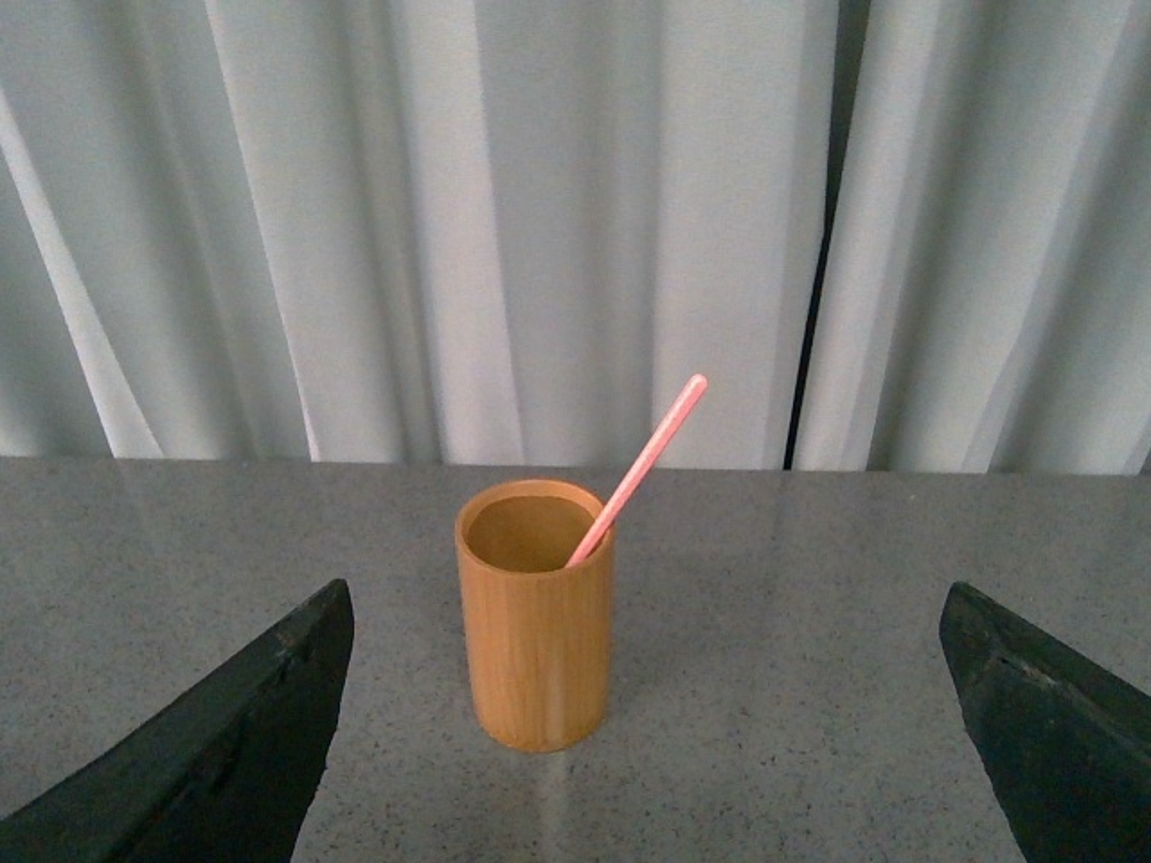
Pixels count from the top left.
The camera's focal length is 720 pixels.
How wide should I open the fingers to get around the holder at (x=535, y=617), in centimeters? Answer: Approx. 7.4cm
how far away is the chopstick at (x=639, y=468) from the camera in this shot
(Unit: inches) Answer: Approx. 13.2in
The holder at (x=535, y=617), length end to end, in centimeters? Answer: Approx. 14.7cm
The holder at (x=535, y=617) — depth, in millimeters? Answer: Approx. 336mm
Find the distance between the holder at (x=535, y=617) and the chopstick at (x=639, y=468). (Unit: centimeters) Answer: Approx. 8.5cm
